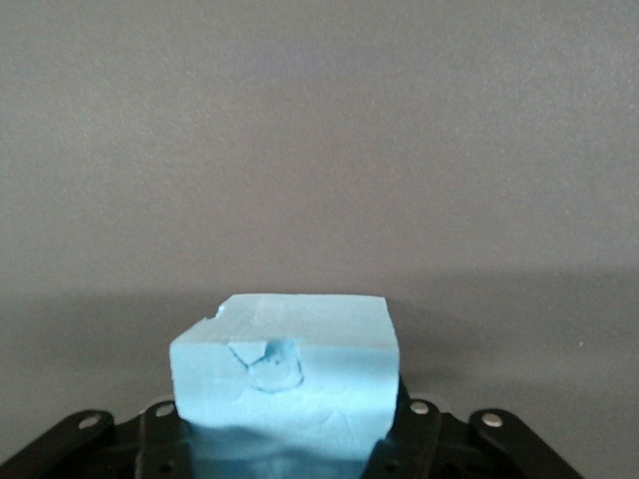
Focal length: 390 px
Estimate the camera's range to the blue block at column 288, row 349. around 103 mm
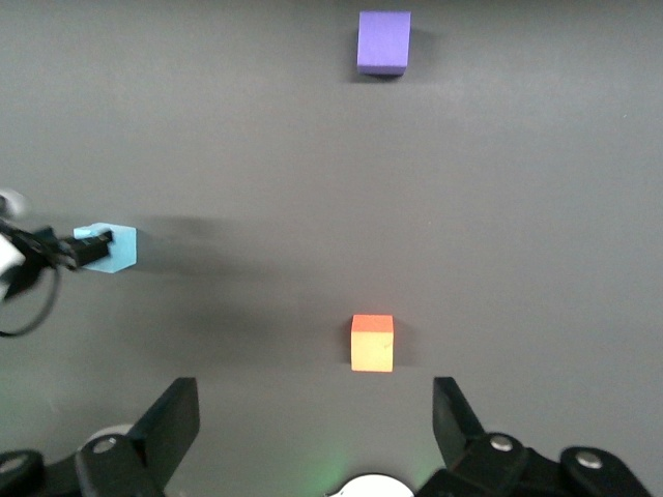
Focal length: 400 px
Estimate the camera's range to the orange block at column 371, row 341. around 574 mm
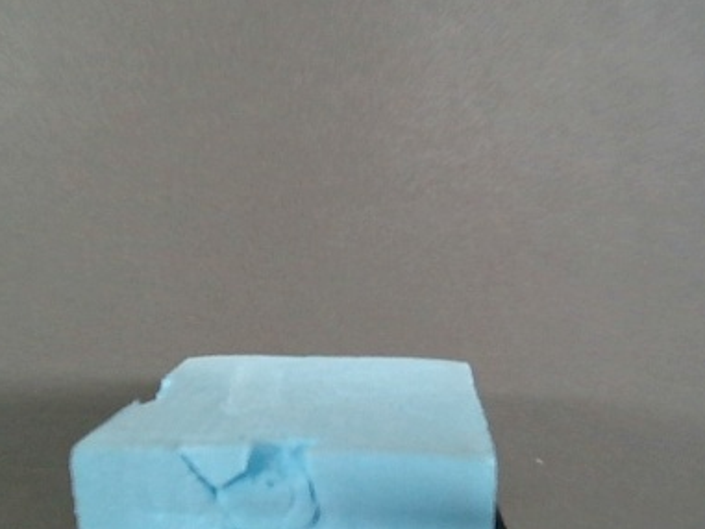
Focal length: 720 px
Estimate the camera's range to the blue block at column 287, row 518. around 103 mm
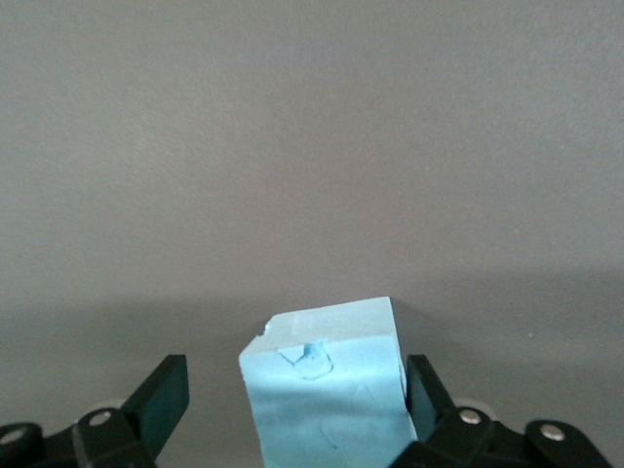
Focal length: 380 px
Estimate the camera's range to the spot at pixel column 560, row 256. around 181 mm
